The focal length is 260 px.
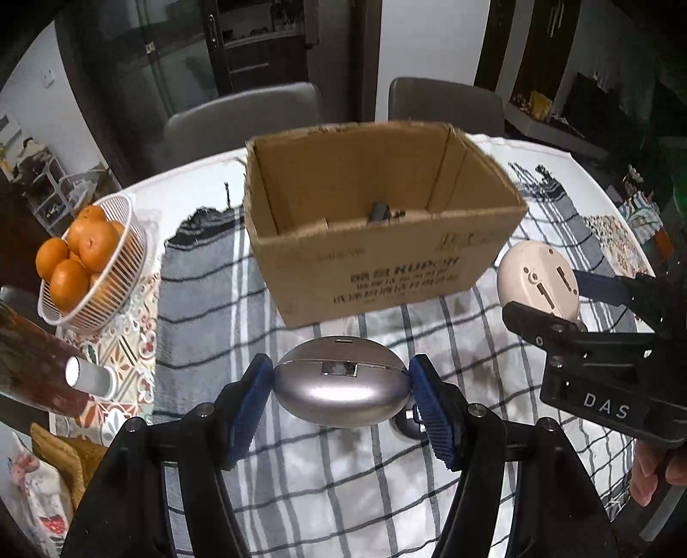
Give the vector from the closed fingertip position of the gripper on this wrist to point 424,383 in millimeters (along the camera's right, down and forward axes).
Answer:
(34, 2, -32)

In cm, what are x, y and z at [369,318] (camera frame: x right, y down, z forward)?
(3.3, 3.0, 29.5)

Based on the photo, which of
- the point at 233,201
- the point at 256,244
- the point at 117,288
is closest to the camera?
the point at 256,244

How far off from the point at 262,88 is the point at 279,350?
1.763 ft

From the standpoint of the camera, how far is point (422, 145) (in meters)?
0.265

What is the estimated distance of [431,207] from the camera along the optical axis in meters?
0.353

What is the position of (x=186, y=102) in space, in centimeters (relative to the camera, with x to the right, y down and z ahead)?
(-81.1, -100.0, 94.7)

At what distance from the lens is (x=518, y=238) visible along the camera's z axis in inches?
14.04

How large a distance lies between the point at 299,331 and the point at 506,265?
0.710 feet

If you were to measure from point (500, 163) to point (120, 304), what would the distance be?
0.782 meters

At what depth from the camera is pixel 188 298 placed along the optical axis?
30.4cm

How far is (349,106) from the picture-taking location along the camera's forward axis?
1330mm

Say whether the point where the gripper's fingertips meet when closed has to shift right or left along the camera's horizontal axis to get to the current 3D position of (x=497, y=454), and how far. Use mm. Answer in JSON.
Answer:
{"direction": "right", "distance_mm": 45}

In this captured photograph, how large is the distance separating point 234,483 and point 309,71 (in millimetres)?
1678

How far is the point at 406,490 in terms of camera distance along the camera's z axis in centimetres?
20.4

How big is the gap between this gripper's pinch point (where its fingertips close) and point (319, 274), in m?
0.085

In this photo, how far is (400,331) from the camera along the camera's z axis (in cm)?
28.7

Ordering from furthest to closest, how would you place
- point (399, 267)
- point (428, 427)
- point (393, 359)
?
point (399, 267)
point (393, 359)
point (428, 427)

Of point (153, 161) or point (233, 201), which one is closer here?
point (233, 201)

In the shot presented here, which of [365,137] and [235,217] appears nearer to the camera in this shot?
[365,137]

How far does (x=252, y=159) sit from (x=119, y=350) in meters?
0.316

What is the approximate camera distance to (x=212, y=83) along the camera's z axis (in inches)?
35.81

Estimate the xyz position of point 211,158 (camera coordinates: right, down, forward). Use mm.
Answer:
(-277, -288, 468)

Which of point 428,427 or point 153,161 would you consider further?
point 153,161

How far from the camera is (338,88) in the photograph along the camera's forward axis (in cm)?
120.6

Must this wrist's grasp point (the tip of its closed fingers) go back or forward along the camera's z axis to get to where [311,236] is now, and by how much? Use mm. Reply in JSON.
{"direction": "forward", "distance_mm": 28}

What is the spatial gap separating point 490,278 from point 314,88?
49.3 centimetres
